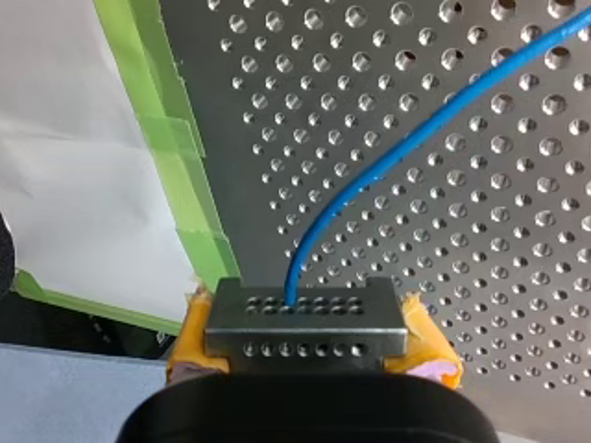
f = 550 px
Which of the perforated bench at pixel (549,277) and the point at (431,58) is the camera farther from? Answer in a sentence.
When the perforated bench at pixel (549,277) and the point at (431,58) are compared by camera distance, the farther is the perforated bench at pixel (549,277).
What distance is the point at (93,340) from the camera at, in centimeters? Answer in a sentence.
The depth of the point at (93,340) is 97.3 cm.
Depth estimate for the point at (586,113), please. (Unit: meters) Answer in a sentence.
Looking through the camera, the point at (586,113) is about 0.226 m away.
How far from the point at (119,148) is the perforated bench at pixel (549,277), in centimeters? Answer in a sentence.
The distance of the perforated bench at pixel (549,277) from the point at (119,148) is about 27.3 cm.
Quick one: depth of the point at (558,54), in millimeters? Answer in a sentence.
Relative to the camera, the point at (558,54) sits at a depth of 219 mm.
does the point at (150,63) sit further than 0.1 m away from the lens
yep
